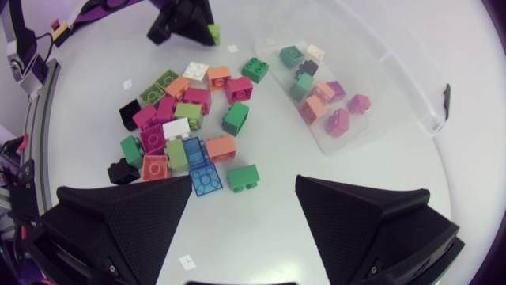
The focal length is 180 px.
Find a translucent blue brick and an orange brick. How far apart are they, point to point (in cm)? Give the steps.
Translucent blue brick: at (206, 181), depth ≈ 19.3 cm
Orange brick: at (220, 146), depth ≈ 19.7 cm
Offset in the image plane ≈ 4.2 cm
Depth offset = 19.7 - 19.3 = 0.4 cm
Straight-line distance = √(offset in the image plane² + depth offset²) = √(4.2² + 0.4²) = 4.2 cm
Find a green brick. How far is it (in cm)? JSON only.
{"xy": [255, 68], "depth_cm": 26.4}
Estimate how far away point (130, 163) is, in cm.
17.8
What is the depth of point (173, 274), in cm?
15.7
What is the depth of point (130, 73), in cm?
26.0
